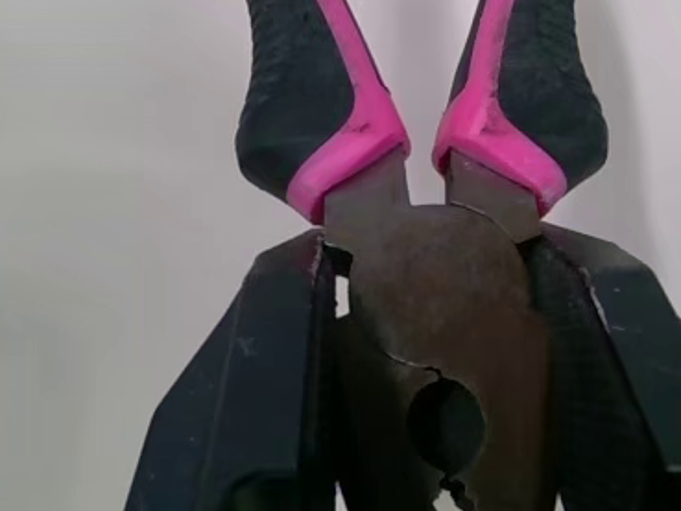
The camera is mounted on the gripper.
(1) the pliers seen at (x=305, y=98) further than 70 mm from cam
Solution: yes
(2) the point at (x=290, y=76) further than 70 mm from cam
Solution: yes
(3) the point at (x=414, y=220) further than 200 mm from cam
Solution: no
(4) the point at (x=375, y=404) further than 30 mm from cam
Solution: yes
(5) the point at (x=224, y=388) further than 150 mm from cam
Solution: no
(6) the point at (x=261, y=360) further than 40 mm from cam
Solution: yes
